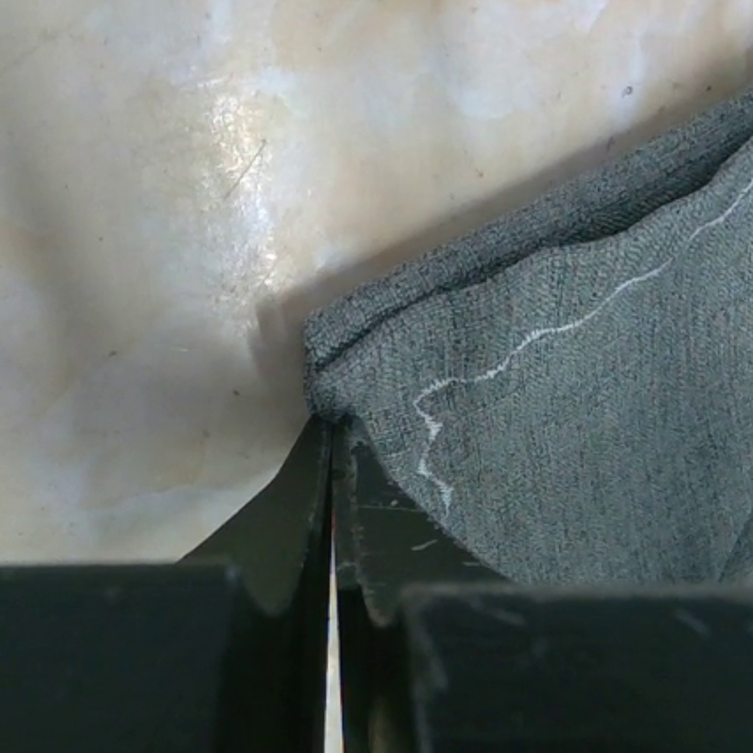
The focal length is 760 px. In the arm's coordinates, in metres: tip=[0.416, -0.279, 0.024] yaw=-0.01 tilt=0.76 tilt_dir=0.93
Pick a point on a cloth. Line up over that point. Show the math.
Cloth: at (648, 380)
Going straight down, the gripper lands at: (325, 429)
Error right in the picture ≈ 0.092 m
Error up in the picture ≈ -0.003 m
Picture right, in the arm's axes = (cos(yaw), sin(yaw)) = (cos(-0.01), sin(-0.01)) = (1.000, -0.010)
Picture up, in the arm's axes = (-sin(yaw), cos(yaw)) = (0.010, 1.000)
Move = error right × picture right + error up × picture up = 0.092 × (1.000, -0.010) + (-0.003) × (0.010, 1.000) = (0.092, -0.004) m
New position = tip + move = (0.416, -0.279) + (0.092, -0.004) = (0.508, -0.283) m
Distance to move = √(0.092² + (-0.004)²) = 0.092 m
Lined up to begin with (within 0.02 m)? 0.092 ≥ 0.02, so no
